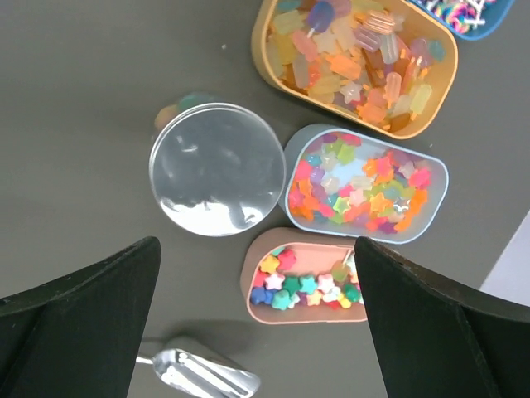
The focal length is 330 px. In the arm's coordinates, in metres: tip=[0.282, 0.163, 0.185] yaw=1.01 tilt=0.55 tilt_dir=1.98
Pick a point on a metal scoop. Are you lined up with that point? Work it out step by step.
Metal scoop: pixel (190, 368)
Going straight down, the gripper lands at: (223, 193)
Error right in the picture ≈ -0.030 m
Error up in the picture ≈ -0.222 m
Picture right, in the arm's axes = (cos(yaw), sin(yaw)) = (cos(1.01), sin(1.01)) = (0.532, 0.847)
Picture up, in the arm's axes = (-sin(yaw), cos(yaw)) = (-0.847, 0.532)
Move = error right × picture right + error up × picture up = -0.030 × (0.532, 0.847) + (-0.222) × (-0.847, 0.532) = (0.172, -0.144) m
New position = tip + move = (0.282, 0.163) + (0.172, -0.144) = (0.454, 0.019) m
Distance to move = √(0.172² + (-0.144)²) = 0.224 m
Lined up (within 0.02 m)? 0.224 ≥ 0.02, so no
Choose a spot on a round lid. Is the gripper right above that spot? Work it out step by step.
Round lid: pixel (218, 161)
Going straight down, the gripper lands at: (223, 193)
Error right in the picture ≈ -0.002 m
Error up in the picture ≈ 0.021 m
Picture right, in the arm's axes = (cos(yaw), sin(yaw)) = (cos(1.01), sin(1.01)) = (0.532, 0.847)
Picture up, in the arm's axes = (-sin(yaw), cos(yaw)) = (-0.847, 0.532)
Move = error right × picture right + error up × picture up = -0.002 × (0.532, 0.847) + 0.021 × (-0.847, 0.532) = (-0.019, 0.009) m
New position = tip + move = (0.282, 0.163) + (-0.019, 0.009) = (0.263, 0.172) m
Distance to move = √((-0.019)² + 0.009²) = 0.021 m
Lined up (within 0.02 m)? 0.021 ≥ 0.02, so no
